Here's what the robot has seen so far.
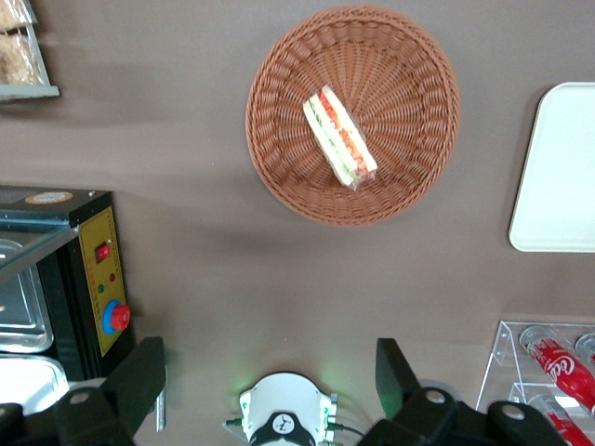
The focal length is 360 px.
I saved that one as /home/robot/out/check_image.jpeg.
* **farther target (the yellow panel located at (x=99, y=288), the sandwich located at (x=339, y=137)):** The yellow panel.
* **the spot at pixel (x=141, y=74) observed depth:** 53.0 cm.
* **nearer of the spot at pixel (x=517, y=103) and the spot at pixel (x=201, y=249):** The spot at pixel (x=517, y=103).
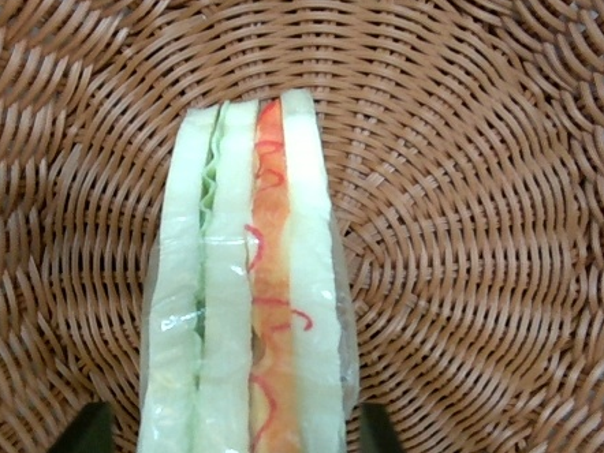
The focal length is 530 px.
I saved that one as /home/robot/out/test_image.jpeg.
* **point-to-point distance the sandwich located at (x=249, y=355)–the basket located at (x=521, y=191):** 13.5 cm.
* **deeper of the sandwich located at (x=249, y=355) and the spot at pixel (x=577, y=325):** The spot at pixel (x=577, y=325).
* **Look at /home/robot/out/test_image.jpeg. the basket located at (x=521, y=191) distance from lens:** 20.8 cm.
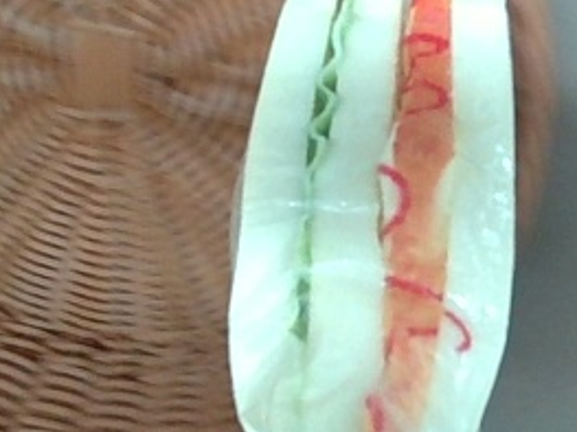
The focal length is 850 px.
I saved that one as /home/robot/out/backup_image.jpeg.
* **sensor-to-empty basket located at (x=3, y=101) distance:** 32.3 cm.
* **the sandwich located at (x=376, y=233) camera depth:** 14.0 cm.
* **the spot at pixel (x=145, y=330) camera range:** 33.9 cm.
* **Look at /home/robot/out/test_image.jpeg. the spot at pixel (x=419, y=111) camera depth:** 20.5 cm.
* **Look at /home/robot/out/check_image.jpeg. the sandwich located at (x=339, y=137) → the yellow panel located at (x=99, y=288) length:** 43.6 cm.
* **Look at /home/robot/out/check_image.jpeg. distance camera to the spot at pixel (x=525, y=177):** 56.8 cm.
